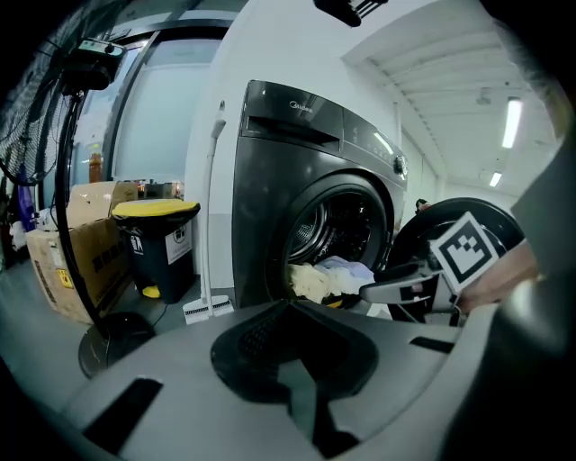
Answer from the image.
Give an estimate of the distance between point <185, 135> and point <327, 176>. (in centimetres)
I get 136.1 centimetres.
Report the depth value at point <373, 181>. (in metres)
It's 0.323 metres away.
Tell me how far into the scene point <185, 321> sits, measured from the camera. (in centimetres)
Approximately 52.1 centimetres.
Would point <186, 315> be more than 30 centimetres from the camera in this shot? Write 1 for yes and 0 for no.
1
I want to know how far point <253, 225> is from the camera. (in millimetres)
246 millimetres.
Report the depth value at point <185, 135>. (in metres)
0.882 metres or so.
